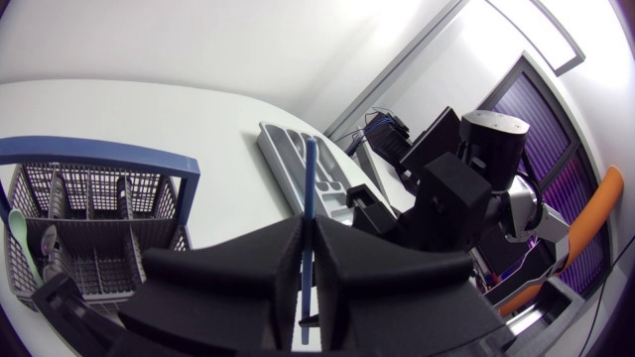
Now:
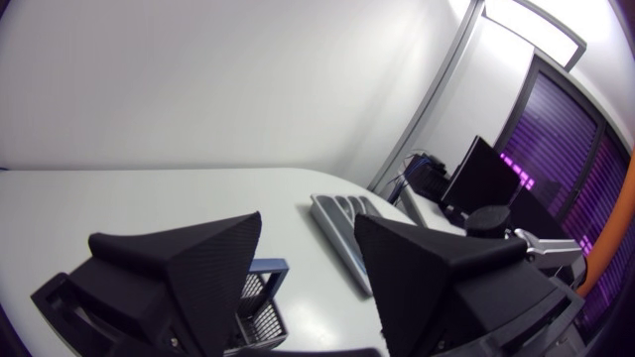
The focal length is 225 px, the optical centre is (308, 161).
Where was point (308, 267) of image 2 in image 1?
[244, 200]
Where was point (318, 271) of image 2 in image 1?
[257, 207]
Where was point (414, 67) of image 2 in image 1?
[396, 23]
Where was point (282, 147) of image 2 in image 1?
[238, 71]
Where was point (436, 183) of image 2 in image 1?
[396, 145]
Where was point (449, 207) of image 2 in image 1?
[407, 173]
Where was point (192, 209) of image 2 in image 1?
[125, 121]
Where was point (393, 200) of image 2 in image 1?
[349, 154]
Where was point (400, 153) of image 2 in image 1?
[361, 105]
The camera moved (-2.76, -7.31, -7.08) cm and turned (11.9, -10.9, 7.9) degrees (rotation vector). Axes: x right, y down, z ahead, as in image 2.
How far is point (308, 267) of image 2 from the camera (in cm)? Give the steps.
Same point in image 1: (244, 200)
Lens distortion: too large to triangulate
Estimated depth ≈ 51.3 cm
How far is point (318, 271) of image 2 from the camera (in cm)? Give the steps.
Same point in image 1: (257, 207)
Lens distortion: too large to triangulate
Estimated depth ≈ 51.7 cm
